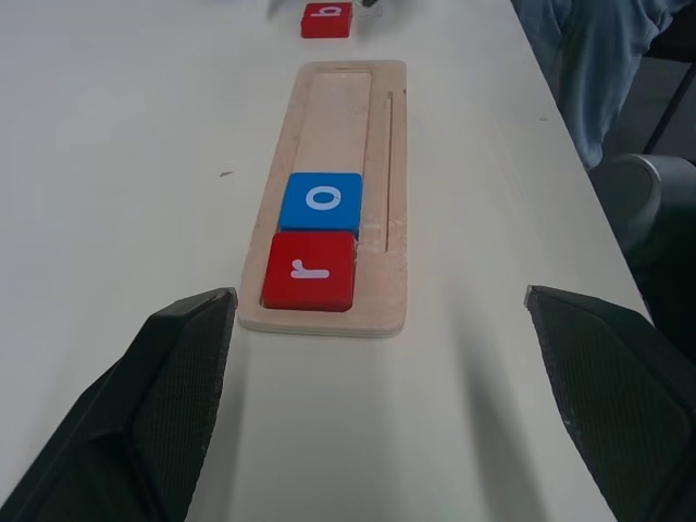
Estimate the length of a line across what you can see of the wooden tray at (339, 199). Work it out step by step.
Actual size ~ 5.4 cm
Endpoints: (262, 199), (406, 199)
Apparent size = 406 - 262 = 144 px
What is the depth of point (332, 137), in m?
0.185
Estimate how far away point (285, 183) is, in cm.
16.7
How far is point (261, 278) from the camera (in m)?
0.140
